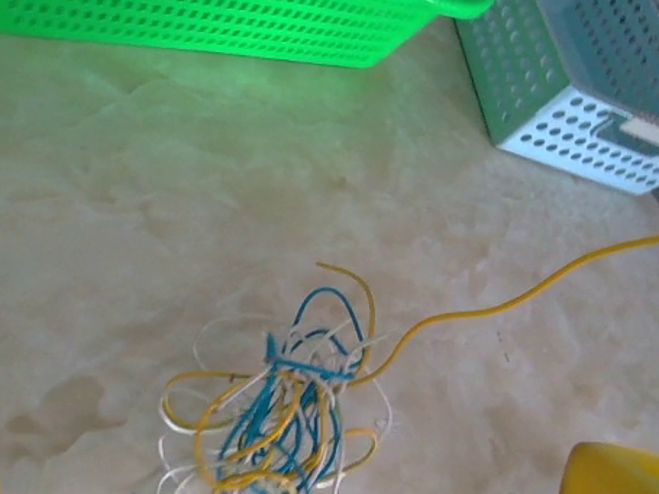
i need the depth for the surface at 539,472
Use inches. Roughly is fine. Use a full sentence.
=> The camera is separated from the surface at 539,472 by 13 inches.
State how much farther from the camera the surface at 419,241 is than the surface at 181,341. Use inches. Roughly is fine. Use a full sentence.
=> The offset in depth of the surface at 419,241 relative to the surface at 181,341 is 5 inches.
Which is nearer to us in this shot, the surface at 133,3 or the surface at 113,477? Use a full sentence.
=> Of the two, the surface at 133,3 and the surface at 113,477, the one nearest the camera is the surface at 113,477.
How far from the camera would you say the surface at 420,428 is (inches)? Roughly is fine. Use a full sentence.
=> The surface at 420,428 sits 12 inches from the camera.
